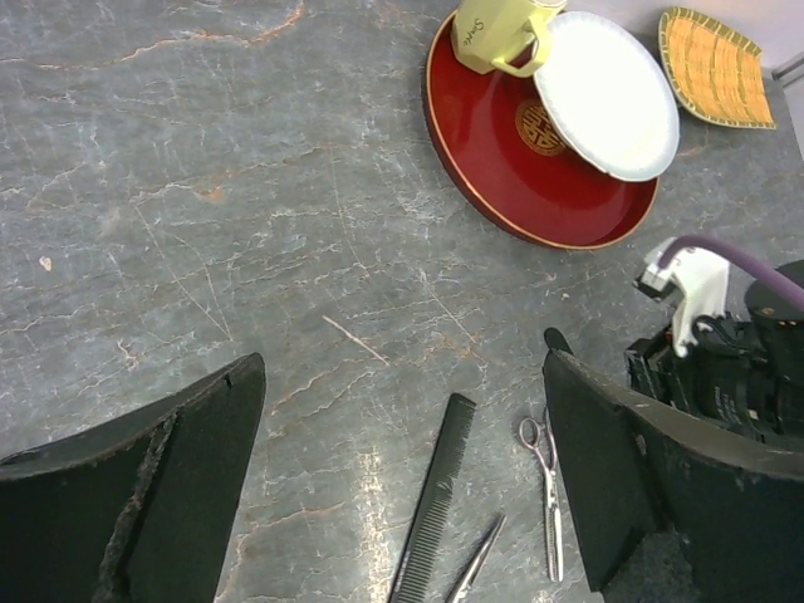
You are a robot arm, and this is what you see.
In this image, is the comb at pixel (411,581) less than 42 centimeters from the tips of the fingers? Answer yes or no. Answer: yes
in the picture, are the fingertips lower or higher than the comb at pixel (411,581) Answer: higher
